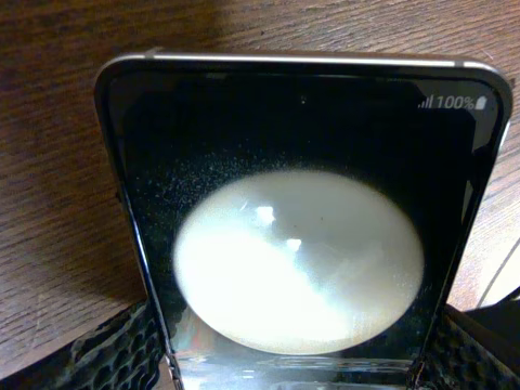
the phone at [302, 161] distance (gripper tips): 5.0 cm
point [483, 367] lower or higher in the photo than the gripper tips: lower
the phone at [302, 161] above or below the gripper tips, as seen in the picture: above
